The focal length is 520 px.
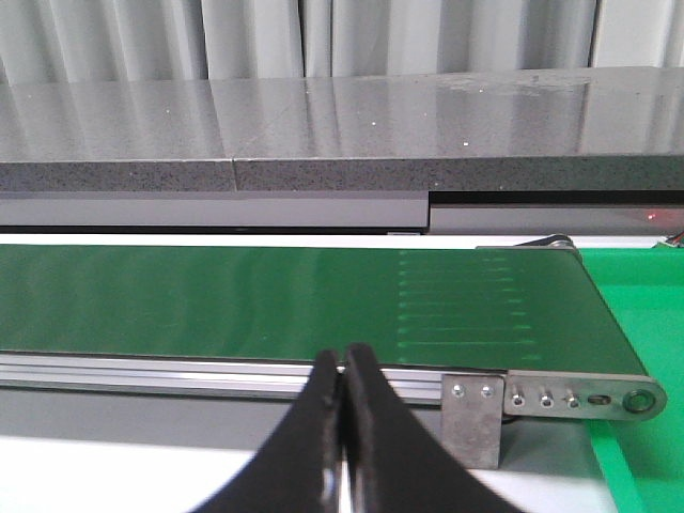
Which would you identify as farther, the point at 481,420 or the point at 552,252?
the point at 552,252

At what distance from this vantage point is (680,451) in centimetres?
31.8

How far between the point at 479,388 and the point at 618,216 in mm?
391

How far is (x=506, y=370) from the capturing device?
29.0cm

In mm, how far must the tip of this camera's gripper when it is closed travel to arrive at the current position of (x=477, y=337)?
218

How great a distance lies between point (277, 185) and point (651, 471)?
0.43 meters

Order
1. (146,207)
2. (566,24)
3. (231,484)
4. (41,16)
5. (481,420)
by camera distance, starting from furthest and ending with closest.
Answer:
(41,16) → (566,24) → (146,207) → (481,420) → (231,484)

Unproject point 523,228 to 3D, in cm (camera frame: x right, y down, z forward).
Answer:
(21.2, -1.8, 60.6)

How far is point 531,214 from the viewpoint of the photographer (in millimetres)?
598

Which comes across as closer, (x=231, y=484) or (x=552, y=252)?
(x=231, y=484)

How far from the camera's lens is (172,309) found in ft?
1.19

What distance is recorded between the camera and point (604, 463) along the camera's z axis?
28.2 cm

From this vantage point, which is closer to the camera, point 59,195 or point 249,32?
point 59,195

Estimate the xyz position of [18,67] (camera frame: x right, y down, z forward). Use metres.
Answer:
(-0.772, -0.426, 1.282)

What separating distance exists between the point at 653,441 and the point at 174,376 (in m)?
0.29

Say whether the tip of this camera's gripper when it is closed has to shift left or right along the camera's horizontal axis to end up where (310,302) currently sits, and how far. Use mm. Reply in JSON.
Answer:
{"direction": "left", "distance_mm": 22}

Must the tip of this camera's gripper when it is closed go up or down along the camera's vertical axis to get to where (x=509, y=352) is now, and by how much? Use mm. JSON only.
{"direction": "down", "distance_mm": 30}

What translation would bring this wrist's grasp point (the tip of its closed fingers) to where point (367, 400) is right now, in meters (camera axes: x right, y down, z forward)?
(0.002, -0.006, -0.028)

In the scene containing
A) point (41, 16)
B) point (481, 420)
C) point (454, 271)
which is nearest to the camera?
point (481, 420)

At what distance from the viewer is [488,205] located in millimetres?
601

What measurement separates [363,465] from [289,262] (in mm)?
348

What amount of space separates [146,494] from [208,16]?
3.527 feet

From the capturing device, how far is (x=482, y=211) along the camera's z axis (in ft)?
1.98

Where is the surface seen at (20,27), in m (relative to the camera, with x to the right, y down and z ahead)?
(-0.750, -0.512, 1.251)

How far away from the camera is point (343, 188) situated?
0.59 m

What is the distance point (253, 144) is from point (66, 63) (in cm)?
85.7

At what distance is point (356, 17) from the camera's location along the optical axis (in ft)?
3.69
